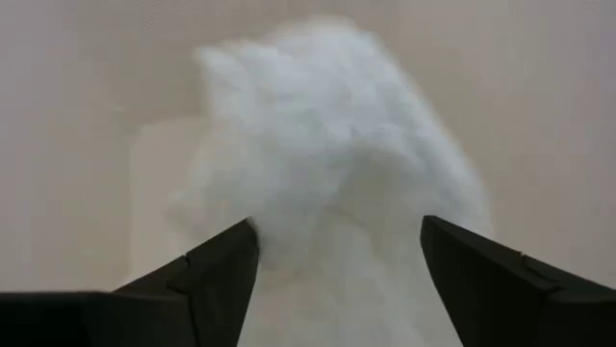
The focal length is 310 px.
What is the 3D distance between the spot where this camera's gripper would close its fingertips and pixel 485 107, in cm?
13.1

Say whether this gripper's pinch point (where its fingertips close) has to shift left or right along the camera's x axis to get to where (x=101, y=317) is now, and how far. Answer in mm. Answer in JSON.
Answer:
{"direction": "left", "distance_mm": 36}

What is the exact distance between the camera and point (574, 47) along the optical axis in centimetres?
15.3

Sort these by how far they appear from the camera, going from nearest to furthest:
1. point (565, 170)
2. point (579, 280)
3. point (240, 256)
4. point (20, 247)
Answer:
point (579, 280) → point (240, 256) → point (20, 247) → point (565, 170)

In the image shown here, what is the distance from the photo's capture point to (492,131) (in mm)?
178

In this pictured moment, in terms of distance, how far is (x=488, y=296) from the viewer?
0.234 ft

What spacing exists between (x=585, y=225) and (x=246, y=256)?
0.177 metres

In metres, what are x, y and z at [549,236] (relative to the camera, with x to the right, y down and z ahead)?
(0.132, 0.033, 0.168)

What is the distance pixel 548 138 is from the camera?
17.1 cm

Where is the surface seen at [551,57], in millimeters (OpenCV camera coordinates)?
(128, -63, 163)

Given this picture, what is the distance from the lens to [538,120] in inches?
6.82

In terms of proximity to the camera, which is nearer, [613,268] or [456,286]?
[456,286]

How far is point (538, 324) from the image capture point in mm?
58

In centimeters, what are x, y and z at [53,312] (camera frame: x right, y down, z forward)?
(-2.9, 1.6, 3.5)

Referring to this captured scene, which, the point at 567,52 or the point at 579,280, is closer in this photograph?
the point at 579,280

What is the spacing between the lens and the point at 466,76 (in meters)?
0.186

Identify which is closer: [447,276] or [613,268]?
[447,276]

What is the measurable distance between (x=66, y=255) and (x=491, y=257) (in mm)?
191

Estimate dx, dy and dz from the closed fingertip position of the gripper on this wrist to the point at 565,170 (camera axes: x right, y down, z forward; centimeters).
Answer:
(12.8, -2.2, 5.7)

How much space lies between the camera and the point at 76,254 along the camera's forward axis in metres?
0.161

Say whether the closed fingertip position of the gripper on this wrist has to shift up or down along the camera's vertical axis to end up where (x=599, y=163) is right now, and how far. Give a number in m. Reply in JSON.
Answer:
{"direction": "up", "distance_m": 0.025}

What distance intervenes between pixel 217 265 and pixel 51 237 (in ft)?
0.469

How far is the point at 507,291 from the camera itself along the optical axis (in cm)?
6.6

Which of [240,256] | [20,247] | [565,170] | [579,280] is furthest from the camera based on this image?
[565,170]

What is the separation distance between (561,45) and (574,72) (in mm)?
16

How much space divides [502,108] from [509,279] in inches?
5.73
